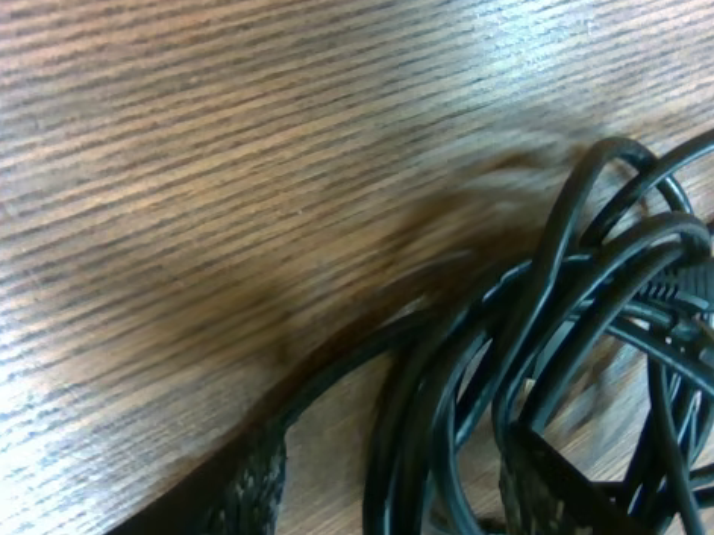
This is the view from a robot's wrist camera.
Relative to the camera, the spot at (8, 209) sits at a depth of 8.3 centimeters.
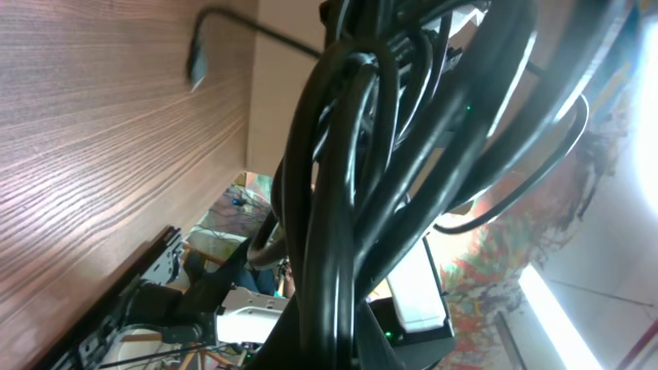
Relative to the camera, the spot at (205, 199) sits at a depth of 72.7 centimeters.
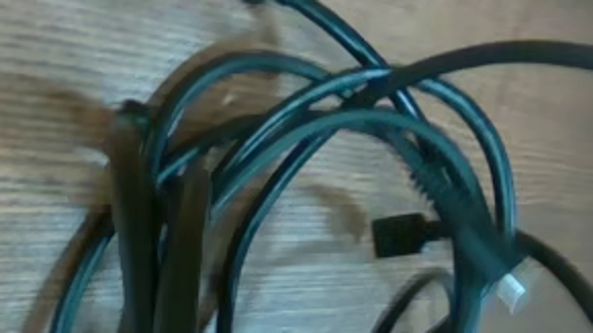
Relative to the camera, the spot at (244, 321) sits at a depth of 22.5 centimeters.
